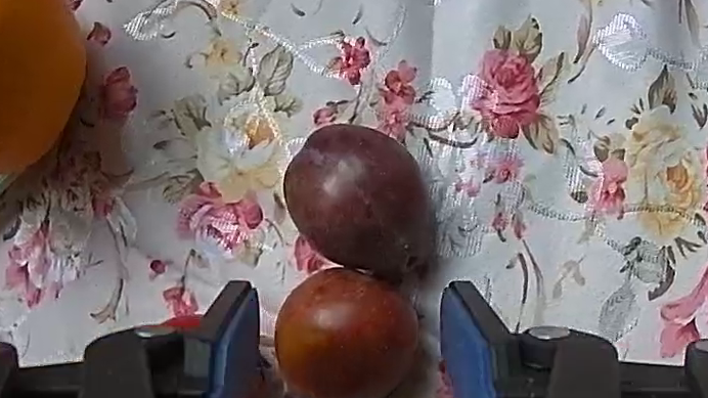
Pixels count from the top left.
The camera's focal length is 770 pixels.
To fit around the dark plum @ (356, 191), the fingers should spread 1.5 inches.
